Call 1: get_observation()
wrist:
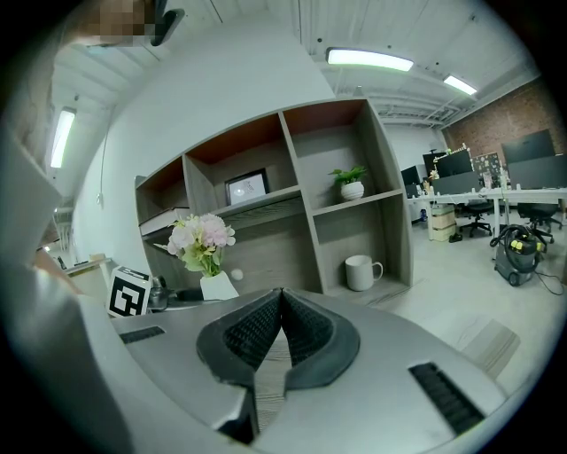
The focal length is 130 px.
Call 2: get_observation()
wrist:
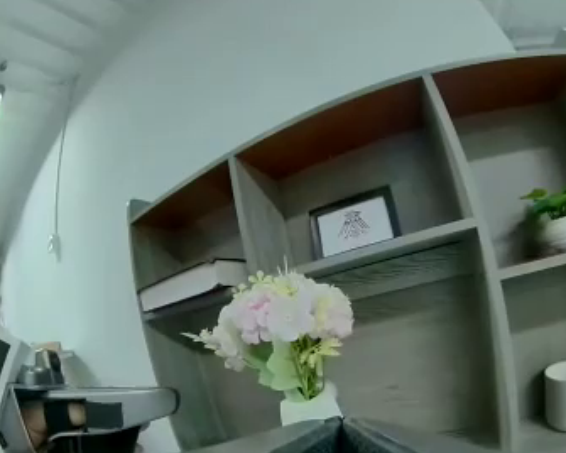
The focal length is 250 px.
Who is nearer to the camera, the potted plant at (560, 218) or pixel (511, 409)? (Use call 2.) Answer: pixel (511, 409)
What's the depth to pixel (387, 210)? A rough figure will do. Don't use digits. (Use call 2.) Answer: forty-one centimetres
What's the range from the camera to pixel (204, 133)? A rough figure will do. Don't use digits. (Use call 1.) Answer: forty-four centimetres
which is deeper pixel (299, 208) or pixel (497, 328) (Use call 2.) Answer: pixel (299, 208)
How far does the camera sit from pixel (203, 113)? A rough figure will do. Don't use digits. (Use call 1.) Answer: forty-four centimetres
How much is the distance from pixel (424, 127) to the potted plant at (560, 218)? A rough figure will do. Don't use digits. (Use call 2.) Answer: twenty-six centimetres
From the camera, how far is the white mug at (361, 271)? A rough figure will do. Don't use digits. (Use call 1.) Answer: thirty-five centimetres
